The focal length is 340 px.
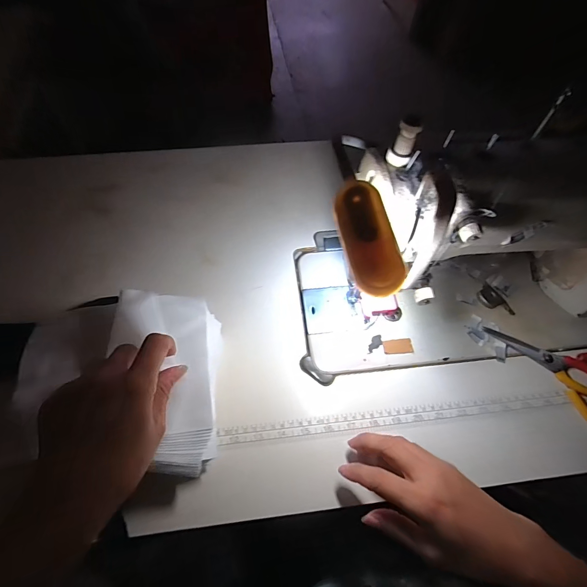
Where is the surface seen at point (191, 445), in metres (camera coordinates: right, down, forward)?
(-0.093, 0.139, 0.311)

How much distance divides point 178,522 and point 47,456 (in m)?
0.166

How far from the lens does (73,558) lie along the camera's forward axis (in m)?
0.205

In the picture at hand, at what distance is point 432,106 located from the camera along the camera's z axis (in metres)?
1.879

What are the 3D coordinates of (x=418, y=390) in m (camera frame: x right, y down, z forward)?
(0.179, 0.138, 0.486)

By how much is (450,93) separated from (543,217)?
1.807 metres

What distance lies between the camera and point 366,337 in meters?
0.425

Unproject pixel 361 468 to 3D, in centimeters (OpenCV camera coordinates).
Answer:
(6.1, 15.9, 30.9)

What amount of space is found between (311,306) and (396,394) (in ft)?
0.619

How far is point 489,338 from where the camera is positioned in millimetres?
426

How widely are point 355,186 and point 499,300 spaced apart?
337mm

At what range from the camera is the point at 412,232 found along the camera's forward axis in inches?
10.39

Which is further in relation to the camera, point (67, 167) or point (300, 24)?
point (300, 24)

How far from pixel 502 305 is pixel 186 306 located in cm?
40.1

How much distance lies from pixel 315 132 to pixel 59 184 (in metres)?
1.709

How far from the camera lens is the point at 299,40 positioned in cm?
214.1

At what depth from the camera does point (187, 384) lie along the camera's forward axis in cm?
33.0

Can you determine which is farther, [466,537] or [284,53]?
[284,53]

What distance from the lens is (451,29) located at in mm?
1605

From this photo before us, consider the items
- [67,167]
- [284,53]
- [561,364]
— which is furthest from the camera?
[284,53]

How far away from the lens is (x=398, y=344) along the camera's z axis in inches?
16.58

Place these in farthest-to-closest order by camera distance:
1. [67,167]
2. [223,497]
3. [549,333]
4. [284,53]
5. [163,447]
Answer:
[284,53] > [67,167] > [549,333] > [223,497] > [163,447]

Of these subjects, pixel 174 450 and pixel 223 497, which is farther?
pixel 223 497
